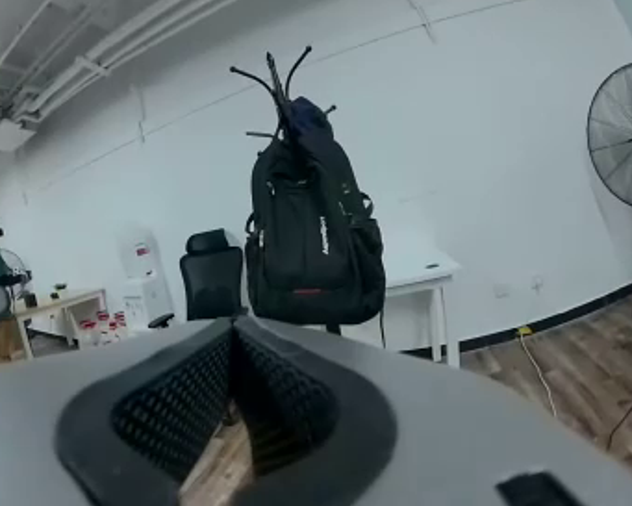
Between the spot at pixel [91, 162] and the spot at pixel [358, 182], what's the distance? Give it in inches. 103.9
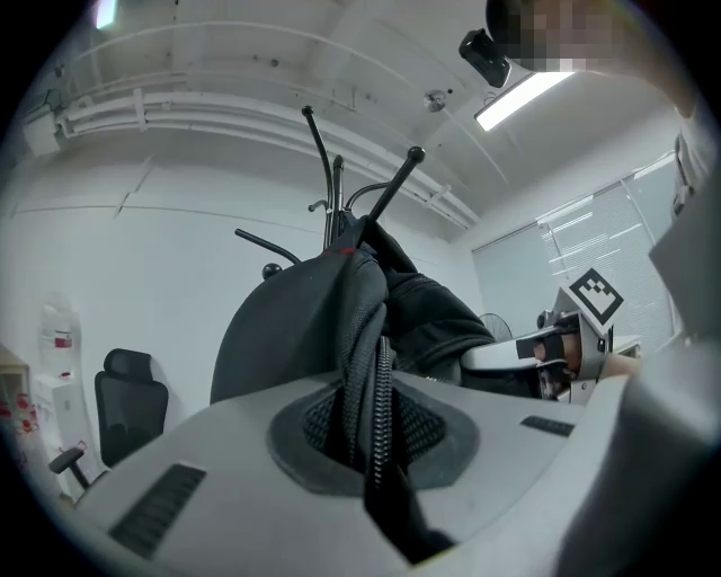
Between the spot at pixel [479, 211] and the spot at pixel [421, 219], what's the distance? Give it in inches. 34.5
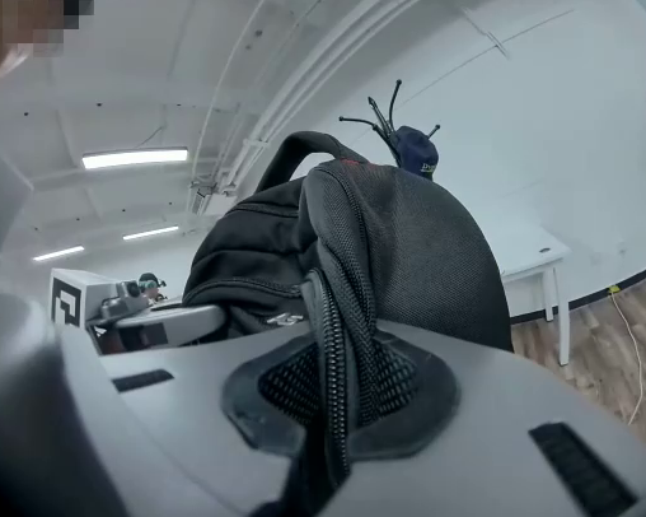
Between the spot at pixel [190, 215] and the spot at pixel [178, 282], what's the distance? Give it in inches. 64.4
